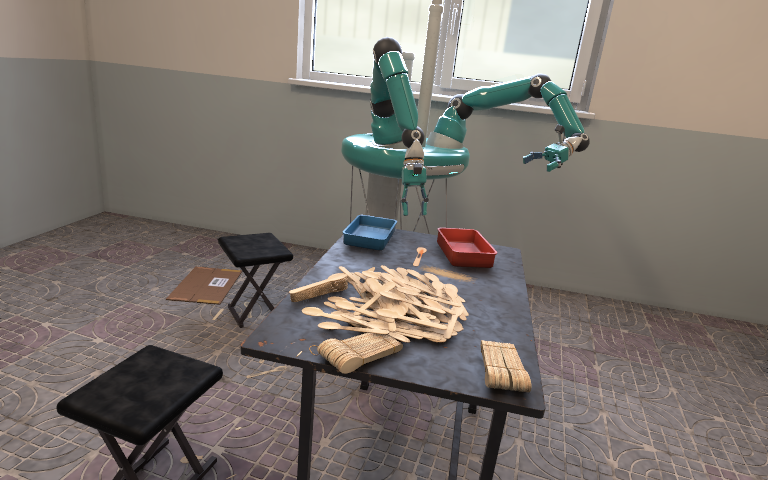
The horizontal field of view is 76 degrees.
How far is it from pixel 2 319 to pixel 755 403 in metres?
3.17

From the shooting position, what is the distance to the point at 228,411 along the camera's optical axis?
5.528 feet

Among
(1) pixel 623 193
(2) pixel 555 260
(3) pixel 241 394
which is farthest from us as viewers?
(2) pixel 555 260

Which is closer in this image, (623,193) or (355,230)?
(355,230)

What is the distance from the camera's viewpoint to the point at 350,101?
9.368 feet

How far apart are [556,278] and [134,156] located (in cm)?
281.6

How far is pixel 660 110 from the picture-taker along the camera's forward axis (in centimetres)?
254.2

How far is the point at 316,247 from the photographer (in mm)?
3198

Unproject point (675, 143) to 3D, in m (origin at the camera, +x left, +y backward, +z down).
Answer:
(-1.527, -2.576, -0.505)

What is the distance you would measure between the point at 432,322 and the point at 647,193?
7.010 feet

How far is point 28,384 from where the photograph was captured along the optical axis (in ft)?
5.63

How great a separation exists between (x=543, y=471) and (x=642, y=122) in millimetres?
1887

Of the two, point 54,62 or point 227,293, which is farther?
point 54,62

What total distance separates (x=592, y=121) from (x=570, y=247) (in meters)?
0.72

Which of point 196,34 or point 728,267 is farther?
point 196,34

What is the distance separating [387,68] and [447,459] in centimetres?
124.9

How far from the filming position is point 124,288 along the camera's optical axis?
2.43m

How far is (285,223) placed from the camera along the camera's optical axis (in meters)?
3.19

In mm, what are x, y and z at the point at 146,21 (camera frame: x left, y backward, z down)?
(1427, -2956, -1313)

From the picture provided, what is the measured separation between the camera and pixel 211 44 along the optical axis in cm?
291.8

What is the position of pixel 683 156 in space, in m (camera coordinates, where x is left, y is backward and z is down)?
(-1.576, -2.587, -0.439)

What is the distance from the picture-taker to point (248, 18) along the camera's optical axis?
9.271ft

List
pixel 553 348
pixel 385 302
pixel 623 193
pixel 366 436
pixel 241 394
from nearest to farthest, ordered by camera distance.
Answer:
1. pixel 385 302
2. pixel 366 436
3. pixel 241 394
4. pixel 553 348
5. pixel 623 193
